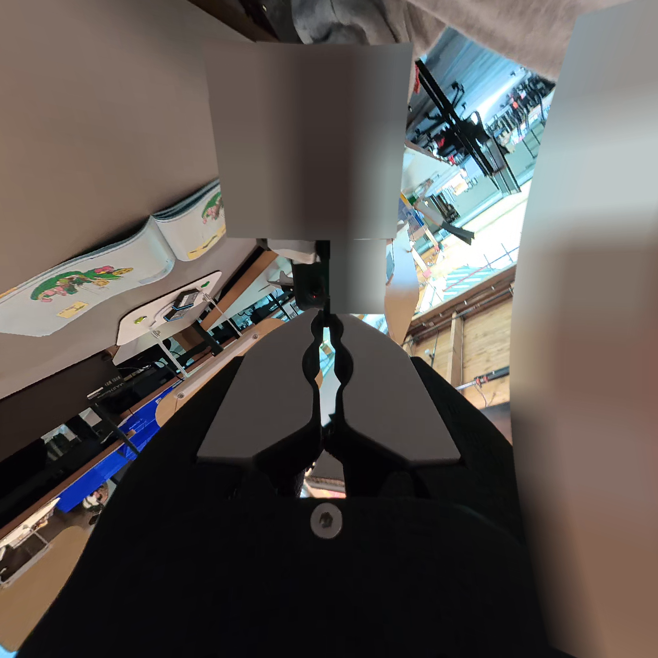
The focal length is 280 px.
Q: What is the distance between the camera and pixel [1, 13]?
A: Somewhere near 120 millimeters.
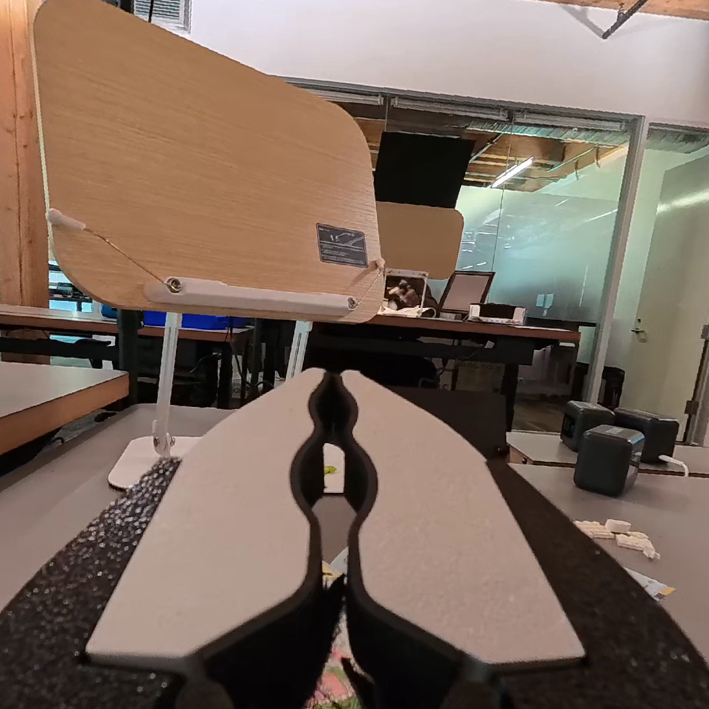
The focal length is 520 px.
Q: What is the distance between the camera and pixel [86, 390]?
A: Somewhere near 572 millimeters.
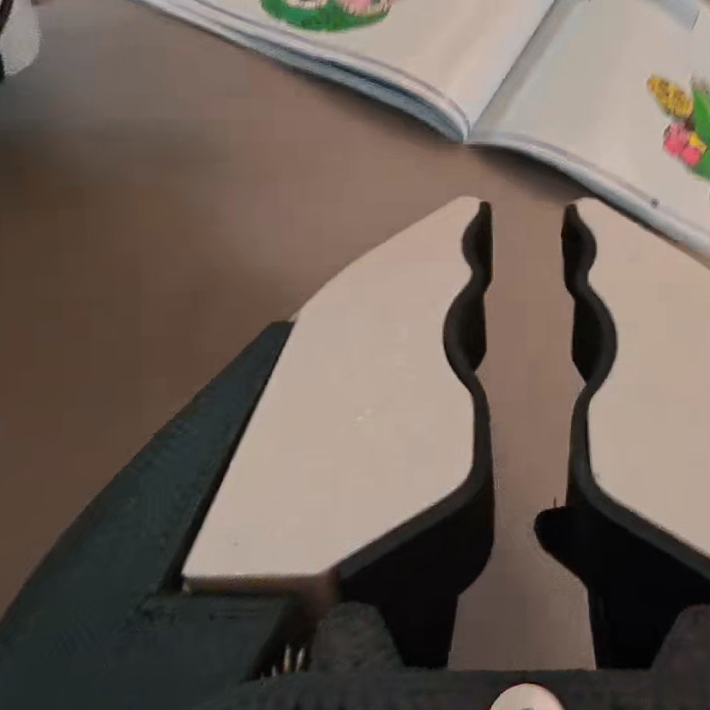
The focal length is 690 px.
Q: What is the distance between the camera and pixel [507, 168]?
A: Somewhere near 242 millimeters.
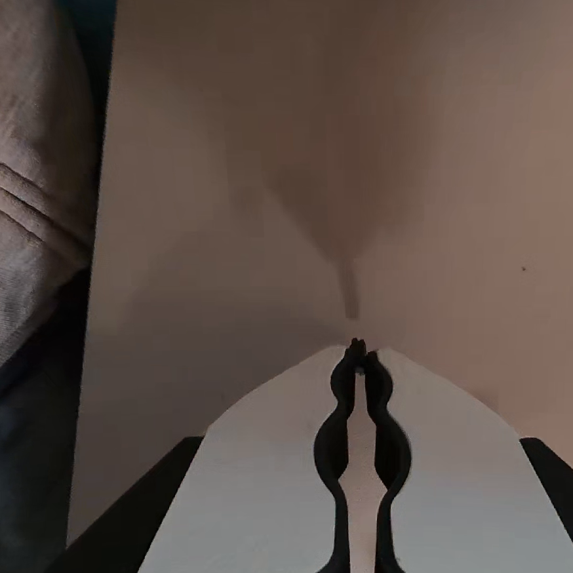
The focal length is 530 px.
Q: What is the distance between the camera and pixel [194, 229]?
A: Somewhere near 155 millimeters.
